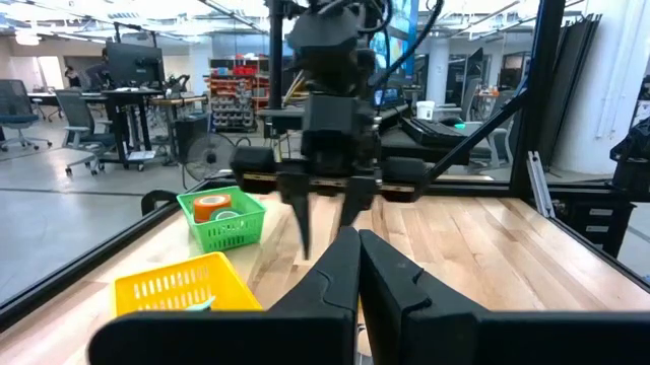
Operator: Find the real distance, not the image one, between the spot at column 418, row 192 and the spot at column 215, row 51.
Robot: approximately 4411 millimetres
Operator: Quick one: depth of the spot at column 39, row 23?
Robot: approximately 3801 millimetres
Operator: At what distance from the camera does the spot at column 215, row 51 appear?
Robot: approximately 4105 millimetres
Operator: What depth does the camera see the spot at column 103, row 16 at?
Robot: approximately 3804 millimetres
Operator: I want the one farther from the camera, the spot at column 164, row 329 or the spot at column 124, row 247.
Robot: the spot at column 124, row 247
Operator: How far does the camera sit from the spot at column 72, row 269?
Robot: approximately 411 millimetres
